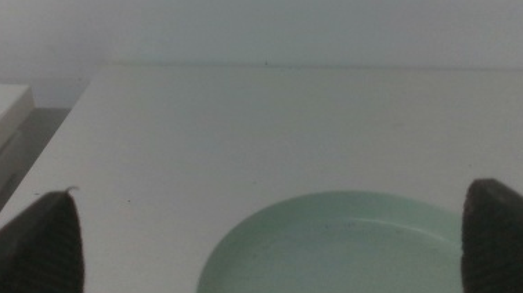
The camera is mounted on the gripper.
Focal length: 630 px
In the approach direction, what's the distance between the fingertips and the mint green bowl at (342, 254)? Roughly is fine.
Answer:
0.22 metres
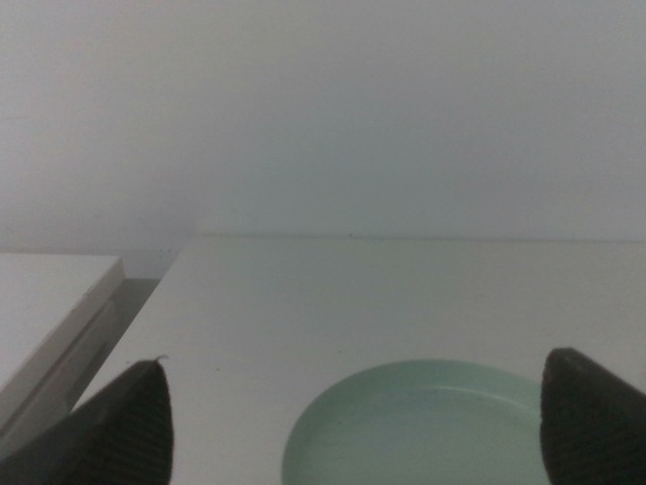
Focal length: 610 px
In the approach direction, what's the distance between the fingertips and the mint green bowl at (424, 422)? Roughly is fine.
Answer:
0.22 metres
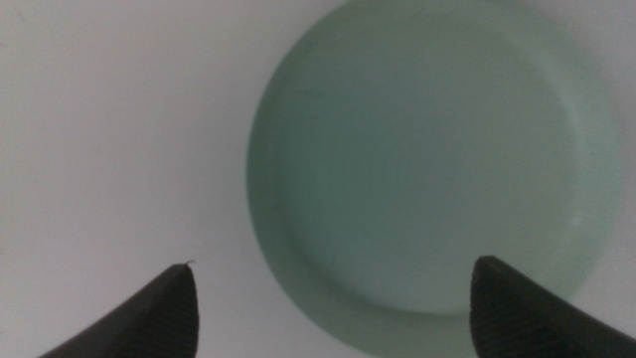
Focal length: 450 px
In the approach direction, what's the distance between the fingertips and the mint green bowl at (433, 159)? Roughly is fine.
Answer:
0.13 metres
